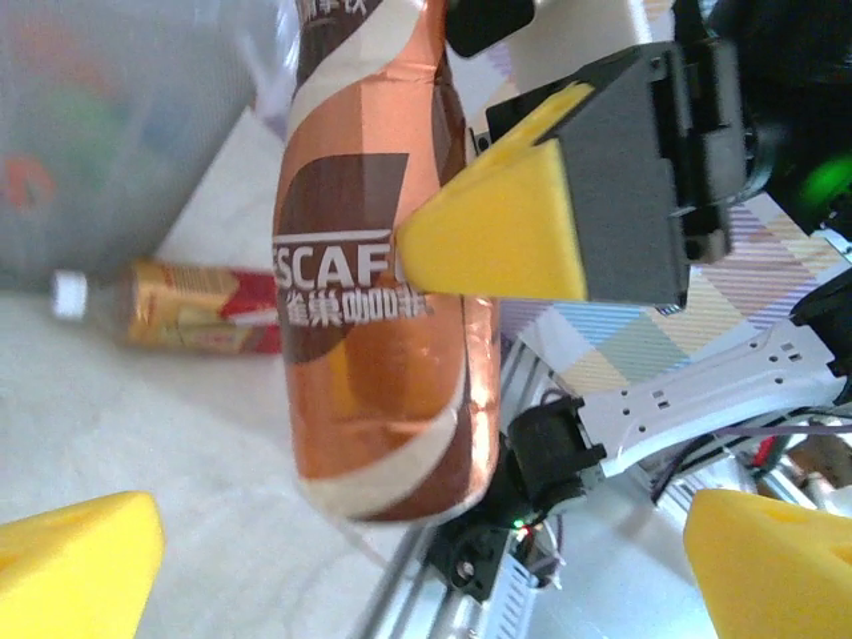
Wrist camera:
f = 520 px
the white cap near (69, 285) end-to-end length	1.3in
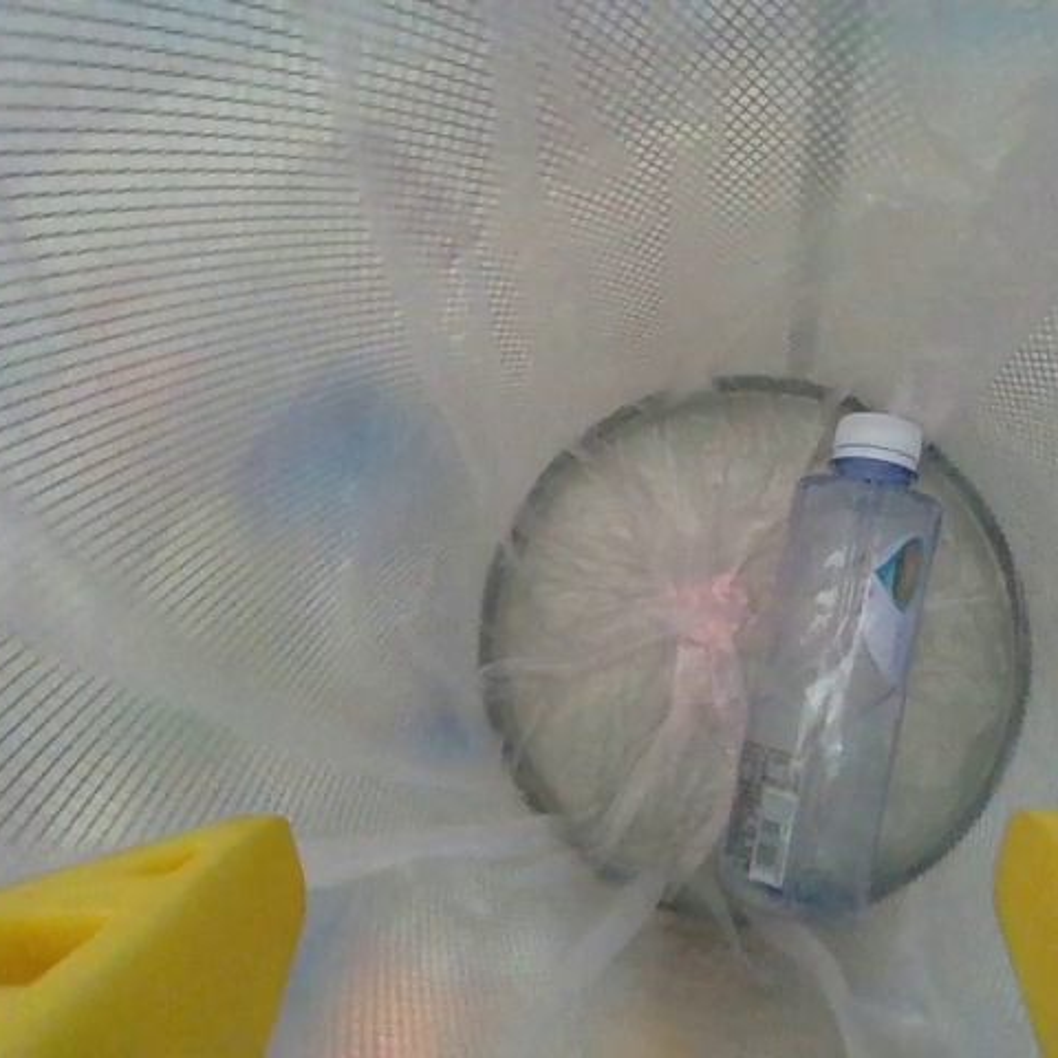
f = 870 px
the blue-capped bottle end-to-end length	7.0in
